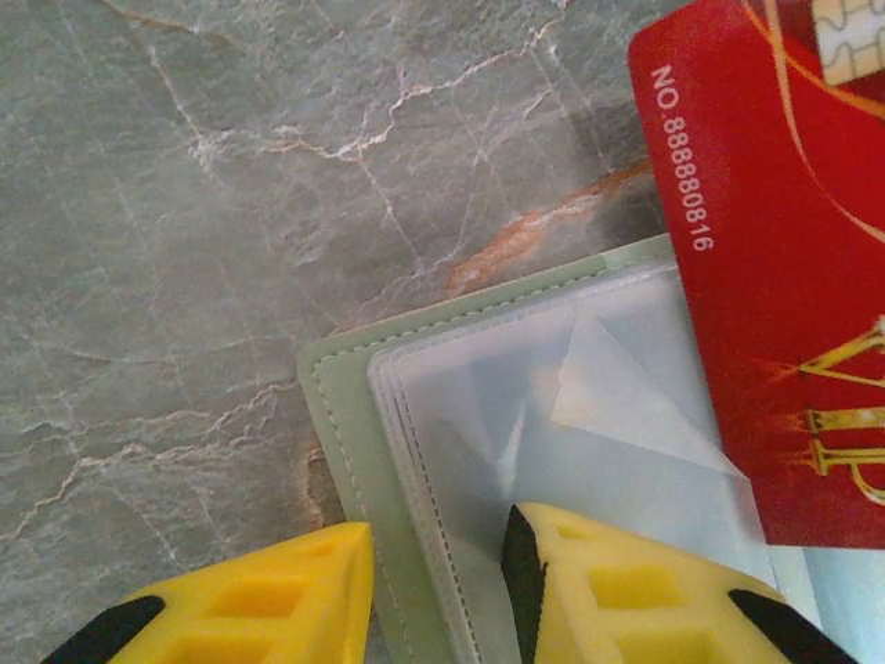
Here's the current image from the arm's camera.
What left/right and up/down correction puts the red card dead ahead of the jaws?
Right 4.2 centimetres / up 6.9 centimetres.
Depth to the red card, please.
7.2 centimetres.
